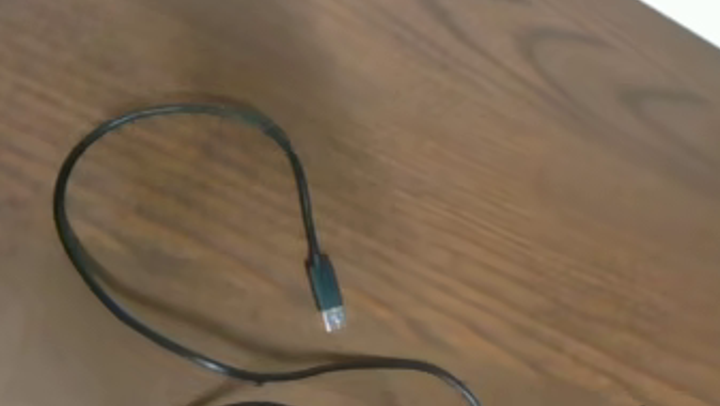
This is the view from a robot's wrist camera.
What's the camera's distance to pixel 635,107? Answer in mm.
566 mm

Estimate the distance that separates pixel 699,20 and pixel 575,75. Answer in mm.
164 mm

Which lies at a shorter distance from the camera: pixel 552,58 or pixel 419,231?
pixel 419,231

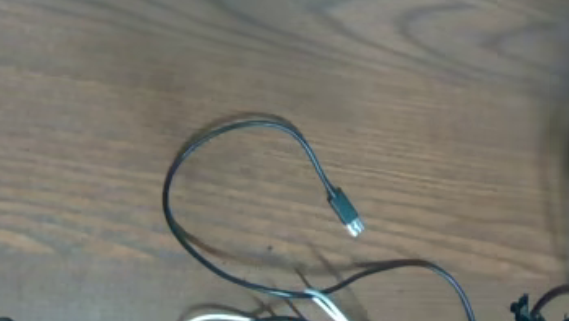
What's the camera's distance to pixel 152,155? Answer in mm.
441 mm

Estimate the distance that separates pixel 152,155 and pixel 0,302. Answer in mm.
155 mm

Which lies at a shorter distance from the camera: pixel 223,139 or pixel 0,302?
pixel 0,302

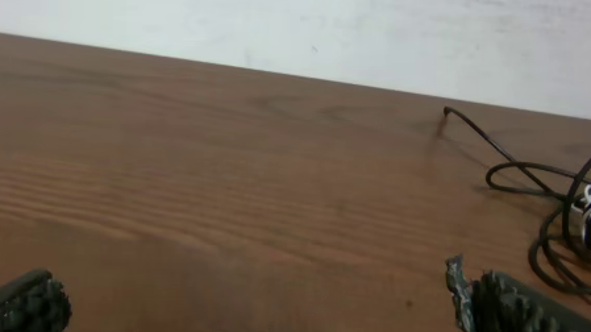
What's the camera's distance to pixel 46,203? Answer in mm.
329 mm

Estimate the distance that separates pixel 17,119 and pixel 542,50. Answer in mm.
654 mm

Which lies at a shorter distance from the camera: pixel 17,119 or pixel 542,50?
pixel 17,119

